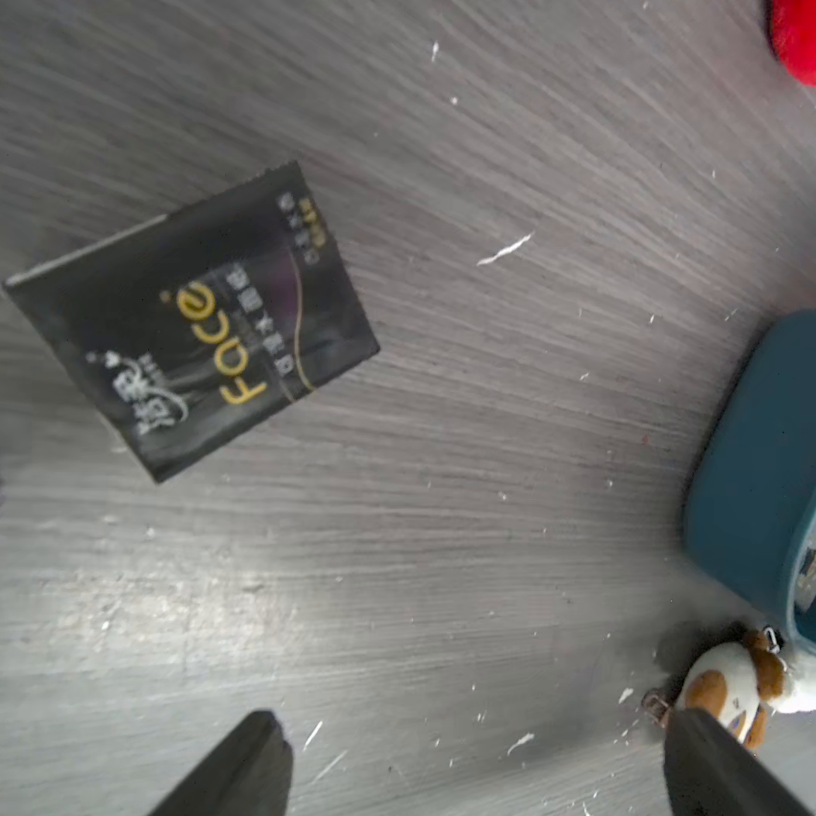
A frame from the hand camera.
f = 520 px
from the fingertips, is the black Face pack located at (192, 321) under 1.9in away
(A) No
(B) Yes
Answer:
(A)
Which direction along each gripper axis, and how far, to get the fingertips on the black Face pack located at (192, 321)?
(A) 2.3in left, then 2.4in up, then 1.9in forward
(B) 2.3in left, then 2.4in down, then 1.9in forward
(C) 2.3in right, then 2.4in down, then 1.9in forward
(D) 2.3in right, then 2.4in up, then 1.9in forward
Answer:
(A)
